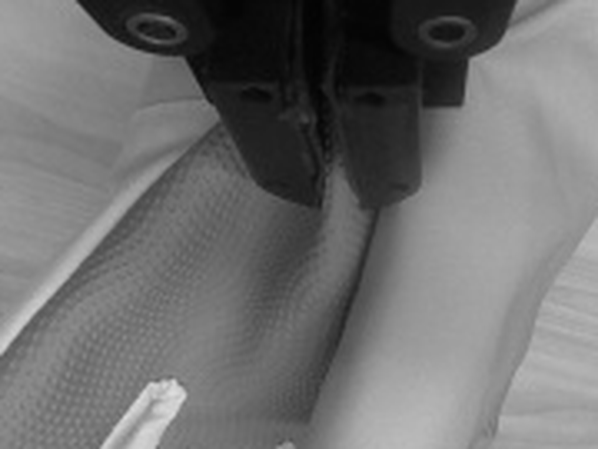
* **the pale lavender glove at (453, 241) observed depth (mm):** 111
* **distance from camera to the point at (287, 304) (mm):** 120
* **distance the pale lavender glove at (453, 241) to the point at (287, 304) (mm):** 29
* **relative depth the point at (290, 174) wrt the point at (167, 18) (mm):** 27
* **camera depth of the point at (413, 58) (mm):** 76
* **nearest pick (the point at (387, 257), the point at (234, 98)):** point at (234, 98)
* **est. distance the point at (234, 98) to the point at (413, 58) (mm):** 20
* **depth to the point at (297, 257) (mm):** 122
